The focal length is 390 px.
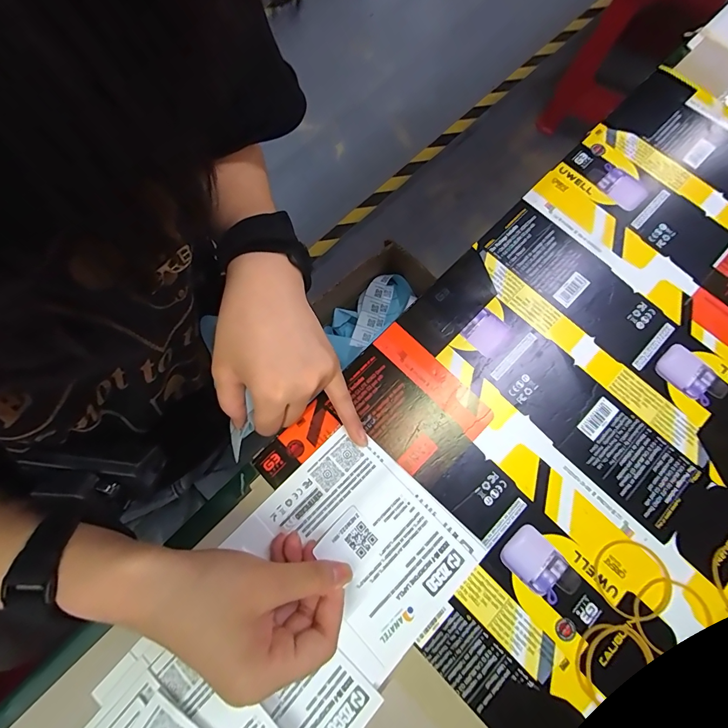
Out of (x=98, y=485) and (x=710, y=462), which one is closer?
(x=98, y=485)

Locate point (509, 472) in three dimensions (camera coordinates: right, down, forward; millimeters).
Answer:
(99, 74, 264)

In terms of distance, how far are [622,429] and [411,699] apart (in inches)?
8.66

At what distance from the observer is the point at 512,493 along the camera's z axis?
0.858 feet

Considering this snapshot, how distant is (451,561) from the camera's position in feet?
0.785

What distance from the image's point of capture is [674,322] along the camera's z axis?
0.961 feet

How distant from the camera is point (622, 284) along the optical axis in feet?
0.991

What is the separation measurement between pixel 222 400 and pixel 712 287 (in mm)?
375

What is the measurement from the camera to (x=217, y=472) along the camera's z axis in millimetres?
422

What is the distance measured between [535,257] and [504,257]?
2.5 centimetres

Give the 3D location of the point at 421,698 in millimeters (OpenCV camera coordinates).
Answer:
(34, 200, 232)

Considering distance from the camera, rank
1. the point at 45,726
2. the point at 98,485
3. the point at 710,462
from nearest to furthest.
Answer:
the point at 98,485 < the point at 710,462 < the point at 45,726

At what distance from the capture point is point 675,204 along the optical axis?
32.0cm

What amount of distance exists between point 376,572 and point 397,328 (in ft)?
0.540

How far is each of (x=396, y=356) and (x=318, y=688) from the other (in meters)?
0.208

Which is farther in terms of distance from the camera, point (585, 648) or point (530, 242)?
point (530, 242)

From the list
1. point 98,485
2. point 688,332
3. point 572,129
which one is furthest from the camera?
point 572,129

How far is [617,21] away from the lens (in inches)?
41.51

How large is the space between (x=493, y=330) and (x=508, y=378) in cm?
3.8

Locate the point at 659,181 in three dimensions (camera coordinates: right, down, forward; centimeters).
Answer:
(24.7, -15.3, 32.5)

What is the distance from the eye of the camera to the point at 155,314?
0.217 meters

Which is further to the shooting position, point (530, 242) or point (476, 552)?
point (530, 242)

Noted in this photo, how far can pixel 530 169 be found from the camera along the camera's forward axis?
1.277m
